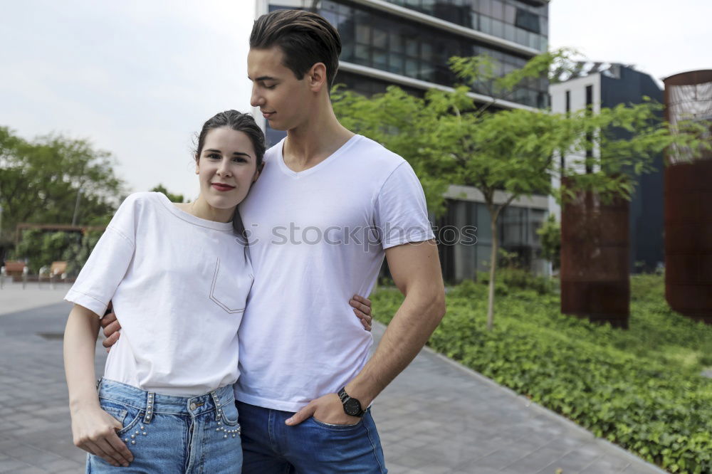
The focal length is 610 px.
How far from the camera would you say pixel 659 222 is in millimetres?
43281

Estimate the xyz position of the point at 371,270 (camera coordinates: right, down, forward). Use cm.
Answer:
(4, 9, 171)

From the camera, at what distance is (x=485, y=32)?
3045cm

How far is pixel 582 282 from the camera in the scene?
13852 mm

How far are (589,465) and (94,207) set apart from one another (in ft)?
122

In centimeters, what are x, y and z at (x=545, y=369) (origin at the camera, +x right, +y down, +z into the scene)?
(218, 153, 702)

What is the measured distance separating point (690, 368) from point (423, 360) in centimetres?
417

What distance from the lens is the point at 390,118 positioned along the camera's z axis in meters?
11.6

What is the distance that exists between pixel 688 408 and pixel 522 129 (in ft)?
18.7

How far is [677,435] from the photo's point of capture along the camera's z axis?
15.4 feet

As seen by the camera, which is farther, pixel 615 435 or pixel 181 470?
pixel 615 435

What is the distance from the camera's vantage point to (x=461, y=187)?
2712cm

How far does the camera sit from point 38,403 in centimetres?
548

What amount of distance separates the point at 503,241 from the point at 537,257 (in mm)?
1923

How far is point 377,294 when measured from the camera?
54.6 ft

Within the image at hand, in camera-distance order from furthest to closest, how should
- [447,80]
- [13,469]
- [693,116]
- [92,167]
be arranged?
1. [92,167]
2. [447,80]
3. [693,116]
4. [13,469]

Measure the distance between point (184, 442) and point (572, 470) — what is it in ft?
11.8

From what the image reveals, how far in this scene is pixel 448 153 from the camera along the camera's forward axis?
11078 mm

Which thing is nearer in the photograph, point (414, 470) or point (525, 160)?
point (414, 470)

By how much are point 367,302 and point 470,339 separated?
25.0 feet

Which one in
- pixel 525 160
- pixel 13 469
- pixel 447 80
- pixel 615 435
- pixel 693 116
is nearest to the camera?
pixel 13 469

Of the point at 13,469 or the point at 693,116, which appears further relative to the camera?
the point at 693,116

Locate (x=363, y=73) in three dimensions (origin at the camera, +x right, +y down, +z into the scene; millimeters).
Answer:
(317, -6928, 25891)
